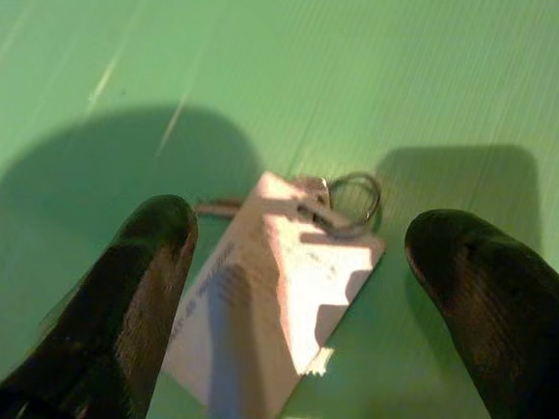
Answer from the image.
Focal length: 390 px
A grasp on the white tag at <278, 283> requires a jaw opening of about 4 cm.
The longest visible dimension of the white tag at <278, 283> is 7 cm.
